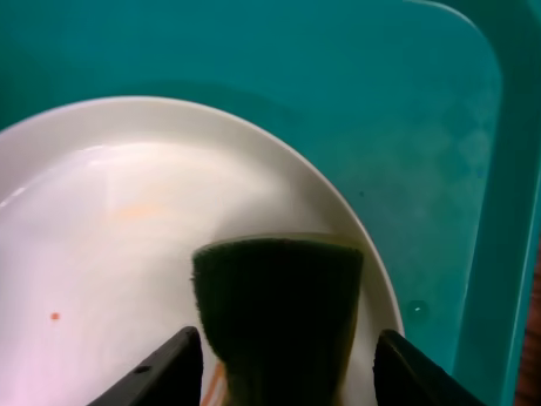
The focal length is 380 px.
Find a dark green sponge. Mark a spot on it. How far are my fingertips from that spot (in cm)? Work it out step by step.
Where the fingertips would meet: at (285, 349), depth ≈ 9.5 cm
Dark green sponge: at (279, 310), depth ≈ 14.2 cm
Forward = object depth - fingertip depth = 14.2 - 9.5 = 4.7 cm
Right of the fingertips ≈ -0.2 cm
Down from the fingertips ≈ 0.3 cm
Straight-line distance = √(forward² + right² + down²) = √(4.7² + (-0.2)² + 0.3²) = 4.7 cm
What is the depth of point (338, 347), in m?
0.138
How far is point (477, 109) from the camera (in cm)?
14.7
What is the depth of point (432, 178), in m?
0.146
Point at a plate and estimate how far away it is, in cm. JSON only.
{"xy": [92, 236], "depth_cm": 15.0}
